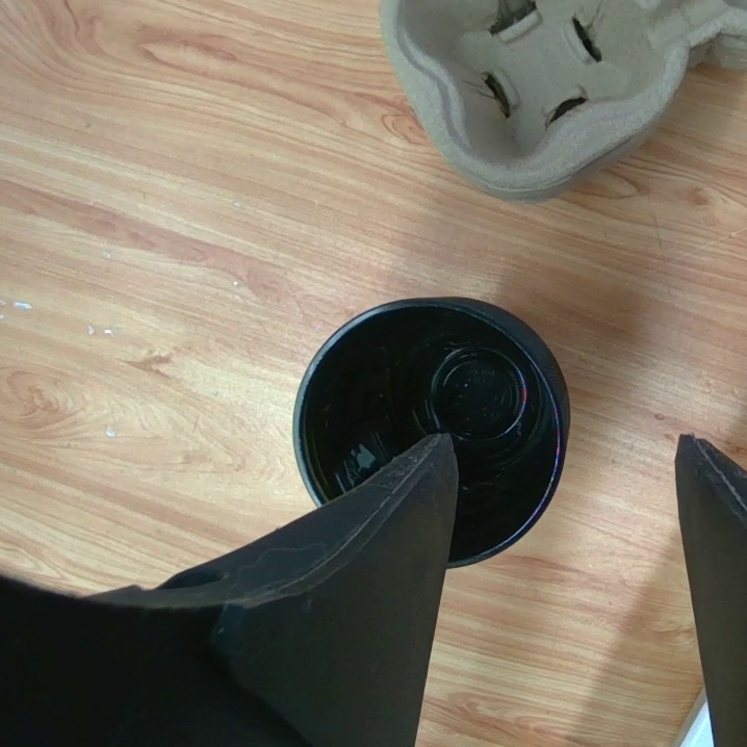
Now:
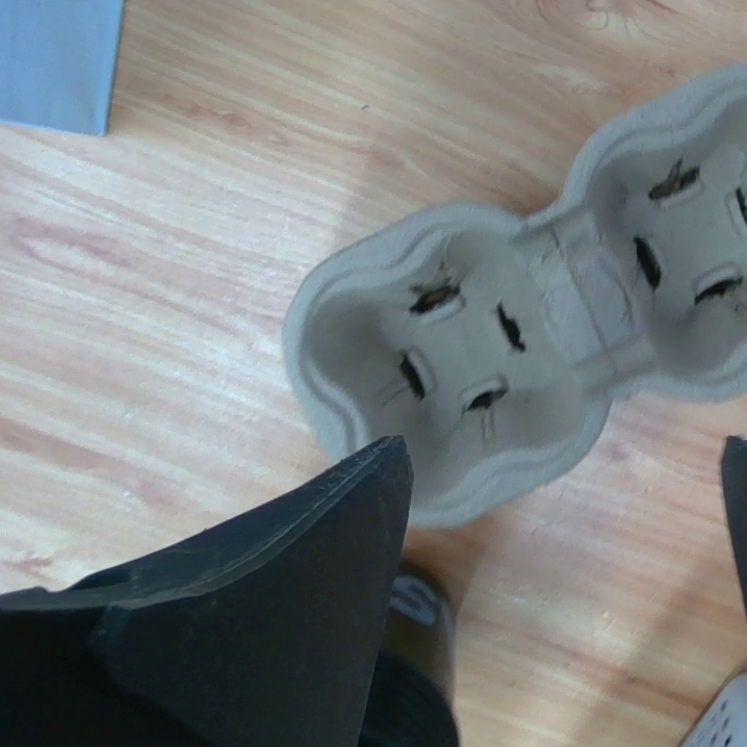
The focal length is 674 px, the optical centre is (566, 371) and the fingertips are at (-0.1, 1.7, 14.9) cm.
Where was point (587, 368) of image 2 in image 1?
[662, 23]
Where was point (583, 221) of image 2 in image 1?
out of view
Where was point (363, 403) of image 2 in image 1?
[455, 79]
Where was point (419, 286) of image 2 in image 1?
out of view
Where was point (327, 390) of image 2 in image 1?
[421, 61]
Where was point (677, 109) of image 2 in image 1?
out of view
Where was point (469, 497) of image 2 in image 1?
[557, 156]
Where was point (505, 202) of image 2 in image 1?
out of view
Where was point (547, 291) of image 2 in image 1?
out of view
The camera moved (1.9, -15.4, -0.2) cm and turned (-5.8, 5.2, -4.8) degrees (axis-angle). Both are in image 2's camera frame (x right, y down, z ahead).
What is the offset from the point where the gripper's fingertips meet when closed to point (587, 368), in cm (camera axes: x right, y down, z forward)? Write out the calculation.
Match in image 1: (662, 23)
Lens distortion: small
Corrected for the turn = (662, 23) rotated by (5.8, -5.2, 4.8) degrees = (637, -57)
Disparity in y = -57 - 368 = -425 px
Pixels from centre = -57 - 371 = -428 px
Depth = (focal length * move down - pixels from centre * move ahead) / disparity = (674 * (-15.4) - (-428) * (-0.2)) / (-425) = (-10379.6 - 85.6) / (-425) = -10465.2 / (-425) = 24.6 cm
Right of the camera = (x - centre x) * depth / focal length = (587 - 566) * 24.6 / 674 = 0.8 cm
Down from the camera = (y - centre y) * depth / focal length = (368 - 371) * 24.6 / 674 = -0.1 cm
From the fingertips = (right, down, depth) - fingertips = (0.8, -0.1, 24.6) - (-0.1, 1.7, 14.9) = (0.9, -1.8, 9.7) cm
Between the fingers? no
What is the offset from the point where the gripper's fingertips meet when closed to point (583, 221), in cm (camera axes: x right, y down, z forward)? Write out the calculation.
Match in image 1: out of view, so can't triangulate
Depth ≈ 22.9 cm
Right of the camera = (x - centre x) * depth / focal length = (583 - 566) * 22.9 / 674 = 0.6 cm
Down from the camera = (y - centre y) * depth / focal length = (221 - 371) * 22.9 / 674 = -5.1 cm
From the fingertips = (right, down, depth) - fingertips = (0.6, -5.1, 22.9) - (-0.1, 1.7, 14.9) = (0.7, -6.8, 8.0) cm
Between the fingers? no
